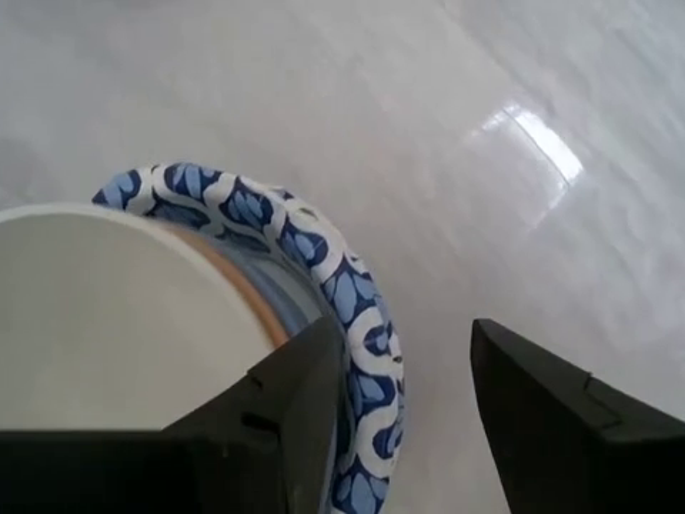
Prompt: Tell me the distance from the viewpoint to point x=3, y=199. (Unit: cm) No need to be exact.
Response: 30

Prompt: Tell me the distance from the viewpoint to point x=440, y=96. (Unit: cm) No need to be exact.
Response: 23

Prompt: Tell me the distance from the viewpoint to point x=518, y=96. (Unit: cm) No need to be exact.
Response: 22

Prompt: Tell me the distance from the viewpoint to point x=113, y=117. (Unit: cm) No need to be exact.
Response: 28

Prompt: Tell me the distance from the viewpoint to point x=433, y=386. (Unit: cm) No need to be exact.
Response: 23

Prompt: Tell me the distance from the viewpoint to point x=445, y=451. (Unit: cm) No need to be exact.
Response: 23

